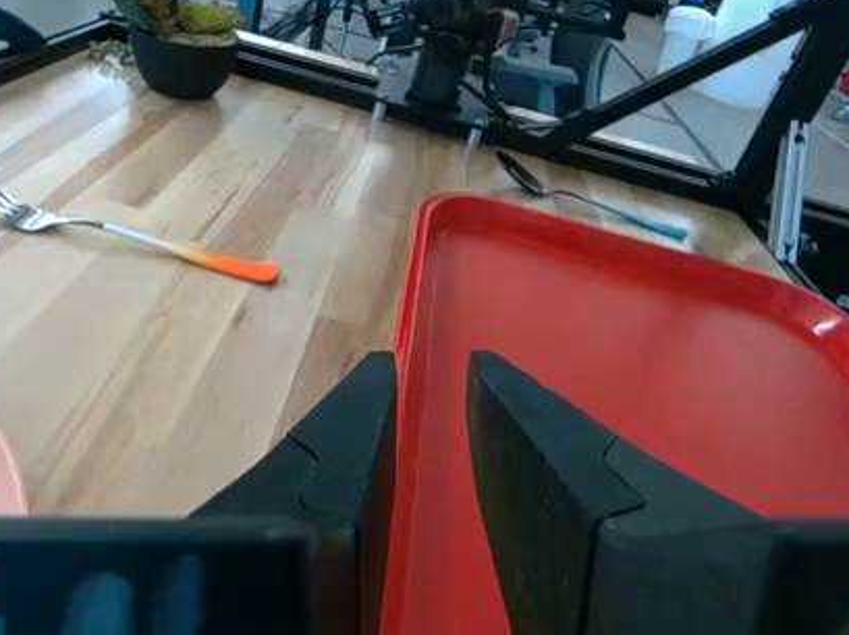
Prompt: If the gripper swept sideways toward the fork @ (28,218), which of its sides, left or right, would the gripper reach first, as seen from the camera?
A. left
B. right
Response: B

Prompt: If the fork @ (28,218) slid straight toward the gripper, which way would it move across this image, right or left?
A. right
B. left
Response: A

